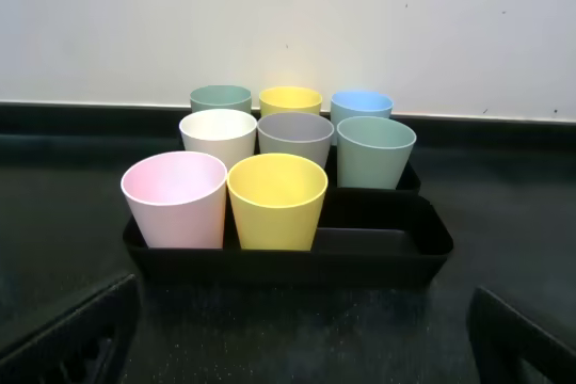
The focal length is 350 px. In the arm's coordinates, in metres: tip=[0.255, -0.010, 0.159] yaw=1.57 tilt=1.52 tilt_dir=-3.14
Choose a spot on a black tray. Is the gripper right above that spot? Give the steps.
Black tray: at (389, 214)
Where the gripper would land: below the picture
Offset right in the picture ≈ 0.089 m
Offset up in the picture ≈ 0.215 m
Picture right, in the arm's axes = (cos(yaw), sin(yaw)) = (cos(1.57), sin(1.57)) = (0.001, 1.000)
Picture up, in the arm's axes = (-sin(yaw), cos(yaw)) = (-1.000, 0.001)
Move = offset right × picture right + offset up × picture up = 0.089 × (0.001, 1.000) + 0.215 × (-1.000, 0.001) = (-0.215, 0.089) m
Target = tip + move = (0.255, -0.010) + (-0.215, 0.089) = (0.040, 0.079) m
Length of the move = √((-0.215)² + 0.089²) = 0.233 m
Lined up (within 0.02 m)? 0.233 ≥ 0.02, so no
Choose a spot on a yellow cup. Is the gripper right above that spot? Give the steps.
Yellow cup: at (277, 181)
Where the gripper would land: below the picture
Offset right in the picture ≈ -0.017 m
Offset up in the picture ≈ 0.192 m
Picture right, in the arm's axes = (cos(yaw), sin(yaw)) = (cos(1.57), sin(1.57)) = (0.001, 1.000)
Picture up, in the arm's axes = (-sin(yaw), cos(yaw)) = (-1.000, 0.001)
Move = offset right × picture right + offset up × picture up = -0.017 × (0.001, 1.000) + 0.192 × (-1.000, 0.001) = (-0.192, -0.017) m
Target = tip + move = (0.255, -0.010) + (-0.192, -0.017) = (0.063, -0.027) m
Length of the move = √((-0.192)² + (-0.017)²) = 0.193 m
Lined up (within 0.02 m)? 0.193 ≥ 0.02, so no
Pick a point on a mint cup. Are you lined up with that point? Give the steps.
Mint cup: at (380, 160)
Where the gripper would land: below the picture
Offset right in the picture ≈ 0.075 m
Offset up in the picture ≈ 0.234 m
Picture right, in the arm's axes = (cos(yaw), sin(yaw)) = (cos(1.57), sin(1.57)) = (0.001, 1.000)
Picture up, in the arm's axes = (-sin(yaw), cos(yaw)) = (-1.000, 0.001)
Move = offset right × picture right + offset up × picture up = 0.075 × (0.001, 1.000) + 0.234 × (-1.000, 0.001) = (-0.234, 0.075) m
Target = tip + move = (0.255, -0.010) + (-0.234, 0.075) = (0.021, 0.065) m
Length of the move = √((-0.234)² + 0.075²) = 0.246 m
Lined up (within 0.02 m)? 0.246 ≥ 0.02, so no
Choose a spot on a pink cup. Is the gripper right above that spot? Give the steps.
Pink cup: at (173, 182)
Where the gripper would land: below the picture
Offset right in the picture ≈ -0.104 m
Offset up in the picture ≈ 0.183 m
Picture right, in the arm's axes = (cos(yaw), sin(yaw)) = (cos(1.57), sin(1.57)) = (0.001, 1.000)
Picture up, in the arm's axes = (-sin(yaw), cos(yaw)) = (-1.000, 0.001)
Move = offset right × picture right + offset up × picture up = -0.104 × (0.001, 1.000) + 0.183 × (-1.000, 0.001) = (-0.183, -0.104) m
Target = tip + move = (0.255, -0.010) + (-0.183, -0.104) = (0.072, -0.114) m
Length of the move = √((-0.183)² + (-0.104)²) = 0.210 m
Lined up (within 0.02 m)? 0.210 ≥ 0.02, so no
